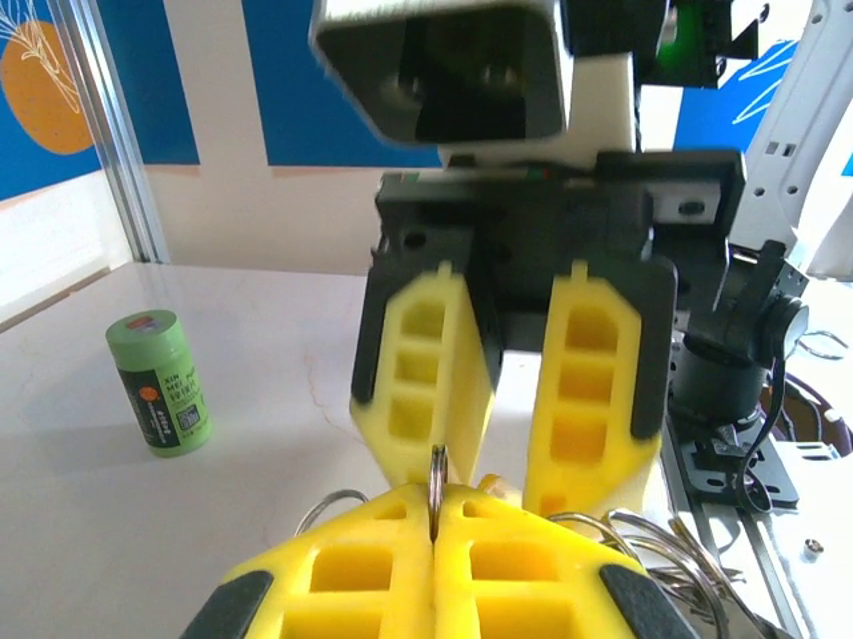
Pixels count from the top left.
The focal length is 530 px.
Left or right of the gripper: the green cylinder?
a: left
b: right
a
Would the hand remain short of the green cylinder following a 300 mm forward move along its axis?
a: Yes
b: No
b
